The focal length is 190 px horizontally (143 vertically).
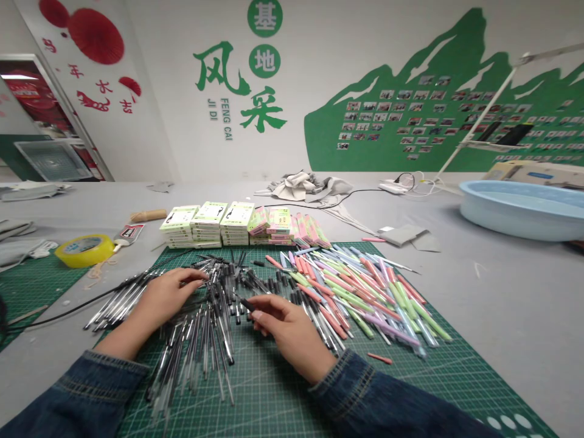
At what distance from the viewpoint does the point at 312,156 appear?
3.14 m

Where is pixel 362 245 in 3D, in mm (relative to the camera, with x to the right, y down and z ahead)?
(210, 105, 605)

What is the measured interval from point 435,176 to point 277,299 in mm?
1399

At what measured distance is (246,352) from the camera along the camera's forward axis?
0.29m

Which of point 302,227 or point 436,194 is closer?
point 302,227

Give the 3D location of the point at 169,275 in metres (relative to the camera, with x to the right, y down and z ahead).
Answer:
(-0.215, 0.131, 0.307)

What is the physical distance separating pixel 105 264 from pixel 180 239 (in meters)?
0.21

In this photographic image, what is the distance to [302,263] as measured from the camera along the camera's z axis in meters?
0.48

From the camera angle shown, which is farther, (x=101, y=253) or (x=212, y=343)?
(x=101, y=253)

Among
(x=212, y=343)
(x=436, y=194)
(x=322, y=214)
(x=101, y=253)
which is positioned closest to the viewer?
(x=212, y=343)

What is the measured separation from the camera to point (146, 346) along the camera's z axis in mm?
283

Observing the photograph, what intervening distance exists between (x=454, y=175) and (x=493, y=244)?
0.90 m

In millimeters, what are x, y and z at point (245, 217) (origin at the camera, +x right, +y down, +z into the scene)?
(-135, -8, 527)

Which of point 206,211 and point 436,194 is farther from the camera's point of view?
point 436,194

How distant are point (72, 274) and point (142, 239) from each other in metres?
0.19

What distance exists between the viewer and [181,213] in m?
0.53

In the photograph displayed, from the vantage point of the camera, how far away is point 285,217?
0.57 m

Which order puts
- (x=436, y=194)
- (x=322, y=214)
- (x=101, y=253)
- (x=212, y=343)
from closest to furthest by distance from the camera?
1. (x=212, y=343)
2. (x=101, y=253)
3. (x=322, y=214)
4. (x=436, y=194)

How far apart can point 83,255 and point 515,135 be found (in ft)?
5.56

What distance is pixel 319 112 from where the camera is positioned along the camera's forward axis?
255.8 centimetres

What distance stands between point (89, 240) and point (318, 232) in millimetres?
684

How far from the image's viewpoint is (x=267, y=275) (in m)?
0.45

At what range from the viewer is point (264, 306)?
12.25 inches
